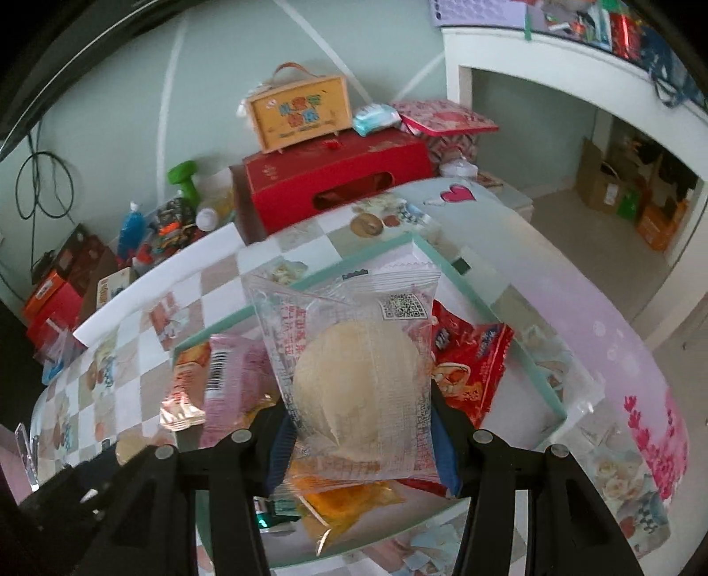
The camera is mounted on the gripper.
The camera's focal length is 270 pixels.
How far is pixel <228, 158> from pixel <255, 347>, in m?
Just about 0.549 meters.
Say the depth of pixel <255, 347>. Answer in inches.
7.6 inches or so.
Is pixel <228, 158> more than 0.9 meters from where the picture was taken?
No
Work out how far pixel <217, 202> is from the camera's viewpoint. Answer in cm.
45.4 centimeters.
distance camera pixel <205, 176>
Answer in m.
Somewhere near 0.514 meters.
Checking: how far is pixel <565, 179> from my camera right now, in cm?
Its depth is about 102.9 centimeters.
